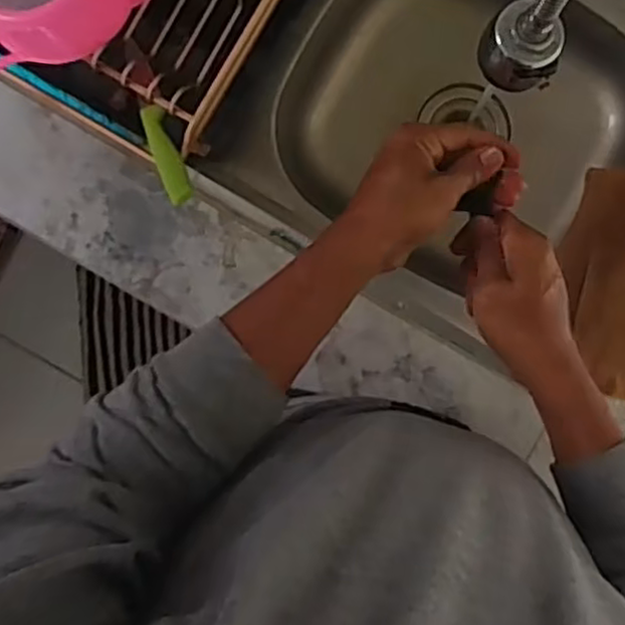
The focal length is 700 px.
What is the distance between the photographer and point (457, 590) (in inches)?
12.84

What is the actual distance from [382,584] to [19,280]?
4.627ft

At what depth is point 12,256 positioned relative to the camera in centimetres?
154.6

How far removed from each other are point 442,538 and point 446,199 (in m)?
0.232

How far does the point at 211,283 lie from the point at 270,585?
42.8cm

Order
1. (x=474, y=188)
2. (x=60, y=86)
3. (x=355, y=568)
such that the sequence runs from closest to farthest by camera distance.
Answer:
(x=355, y=568), (x=474, y=188), (x=60, y=86)

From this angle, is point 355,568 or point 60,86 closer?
point 355,568

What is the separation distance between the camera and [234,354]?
0.460 metres

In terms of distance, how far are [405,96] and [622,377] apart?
0.383m

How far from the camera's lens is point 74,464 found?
0.429 m

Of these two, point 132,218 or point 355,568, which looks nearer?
point 355,568

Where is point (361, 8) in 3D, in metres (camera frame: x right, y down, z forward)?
(0.051, -0.319, 0.697)

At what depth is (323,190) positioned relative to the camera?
708 millimetres

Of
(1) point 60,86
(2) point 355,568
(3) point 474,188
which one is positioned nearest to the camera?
(2) point 355,568

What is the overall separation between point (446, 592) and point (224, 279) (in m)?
0.435

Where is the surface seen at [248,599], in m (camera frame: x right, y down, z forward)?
(-0.021, 0.106, 0.296)

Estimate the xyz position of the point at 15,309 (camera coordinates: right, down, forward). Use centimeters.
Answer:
(-58.7, -2.2, 157.4)

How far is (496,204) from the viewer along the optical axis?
519 mm

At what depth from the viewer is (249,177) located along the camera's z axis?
0.692 meters

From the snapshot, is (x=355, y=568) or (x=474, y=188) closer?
(x=355, y=568)

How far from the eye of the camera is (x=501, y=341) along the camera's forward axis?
48.3 cm

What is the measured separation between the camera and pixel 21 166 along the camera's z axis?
70.9 cm

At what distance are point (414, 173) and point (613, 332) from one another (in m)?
0.299
